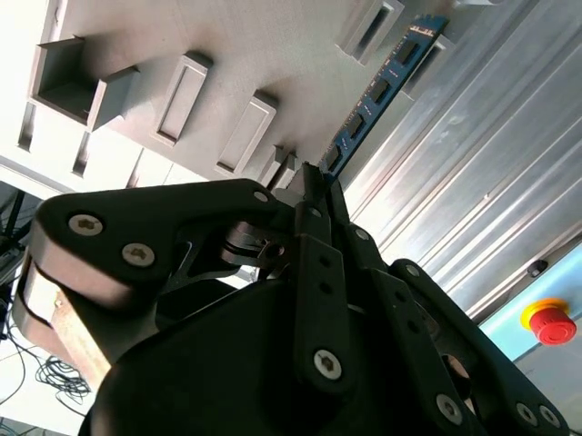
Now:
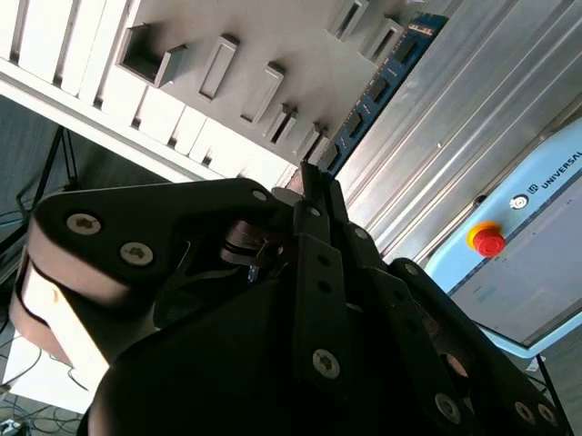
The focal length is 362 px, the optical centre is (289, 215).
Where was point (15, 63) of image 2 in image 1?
out of view
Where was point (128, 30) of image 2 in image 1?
[40, 48]
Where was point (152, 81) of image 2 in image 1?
[83, 120]
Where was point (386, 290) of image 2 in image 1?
on the gripper
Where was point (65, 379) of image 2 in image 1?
[53, 401]
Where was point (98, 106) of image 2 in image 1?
[26, 146]
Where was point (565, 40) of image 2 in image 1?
out of view
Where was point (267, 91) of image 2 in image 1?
[254, 130]
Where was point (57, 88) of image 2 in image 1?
out of view
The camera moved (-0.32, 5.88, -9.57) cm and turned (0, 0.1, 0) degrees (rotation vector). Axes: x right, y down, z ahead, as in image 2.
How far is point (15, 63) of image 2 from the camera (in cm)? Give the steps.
In image 1: out of view, so can't triangulate
Depth ≈ 34.0 cm
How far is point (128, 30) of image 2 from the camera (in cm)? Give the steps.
In image 1: (40, 48)
Lens distortion: small
Without the rotation = (40, 48) rotated by (0, -0.1, 0) degrees = (39, 48)
Disparity in x = 39 − 128 = -89 px
Pixels from centre = 39 − 289 = -250 px
Depth = (focal length × move right − pixels from centre × move ahead) / disparity = (362 × (-0.32) − (-250) × (-9.57)) / (-89) = (-115.84 − 2392.5) / (-89) = -2508.34 / (-89) = 28.2 cm
